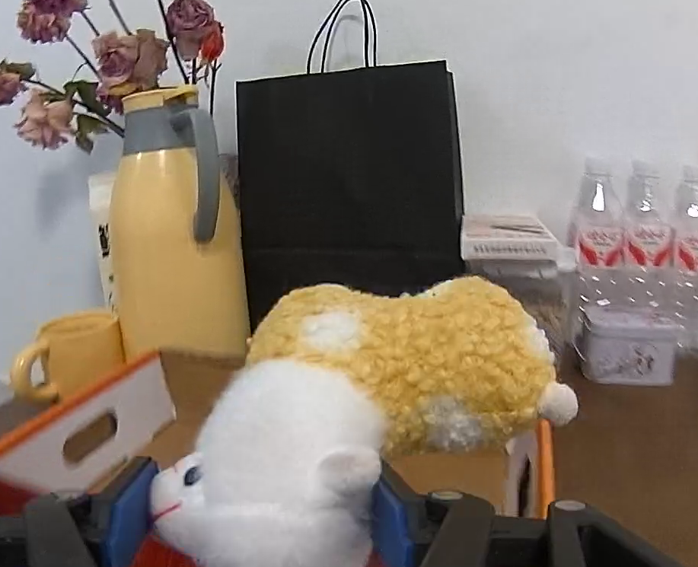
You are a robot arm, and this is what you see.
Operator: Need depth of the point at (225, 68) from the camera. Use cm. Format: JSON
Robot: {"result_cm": 72.9}
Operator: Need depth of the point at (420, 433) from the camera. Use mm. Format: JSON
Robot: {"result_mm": 144}
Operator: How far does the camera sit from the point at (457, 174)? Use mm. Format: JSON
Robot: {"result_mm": 580}
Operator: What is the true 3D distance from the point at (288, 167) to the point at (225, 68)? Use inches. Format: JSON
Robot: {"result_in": 8.4}
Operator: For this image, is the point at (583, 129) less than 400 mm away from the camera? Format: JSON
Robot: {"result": false}
